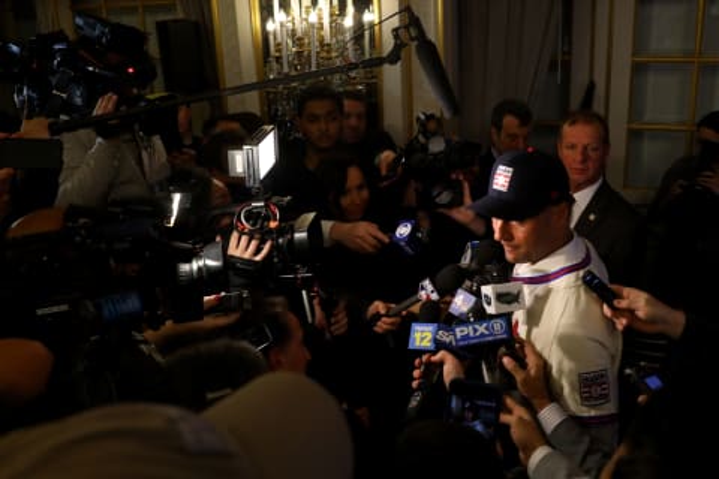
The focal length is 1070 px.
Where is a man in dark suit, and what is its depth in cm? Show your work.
Position in the image: (608, 231)
Edges: (578, 111), (629, 419)
Size in the image = √((629 − 578)² + (419 − 111)²) = 312 px
Actual size ≈ 98.7 cm
Distance from the camera = focal length × actual size ÷ size in the image = 1070 × 98.7 ÷ 312 = 338.5 cm
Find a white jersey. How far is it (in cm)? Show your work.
Position in the image: (571, 330)
Edges: (551, 253), (598, 421)
Size in the image = √((598 − 551)² + (421 − 253)²) = 174 px
Actual size ≈ 39.9 cm
Distance from the camera = focal length × actual size ÷ size in the image = 1070 × 39.9 ÷ 174 = 245.4 cm
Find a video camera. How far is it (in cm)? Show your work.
Position in the image: (282, 235)
Edges: (240, 205), (315, 261)
Size in the image = √((315 − 240)² + (261 − 205)²) = 94 px
Actual size ≈ 24.4 cm
Distance from the camera = focal length × actual size ÷ size in the image = 1070 × 24.4 ÷ 94 = 277.7 cm
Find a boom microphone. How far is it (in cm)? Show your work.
Position in the image: (432, 66)
Edges: (408, 8), (454, 116)
Size in the image = √((454 − 408)² + (116 − 8)²) = 117 px
Actual size ≈ 31.2 cm
Distance from the camera = focal length × actual size ÷ size in the image = 1070 × 31.2 ÷ 117 = 285.3 cm
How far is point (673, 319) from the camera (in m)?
2.556
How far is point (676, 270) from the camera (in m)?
3.838
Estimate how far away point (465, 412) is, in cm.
232.2
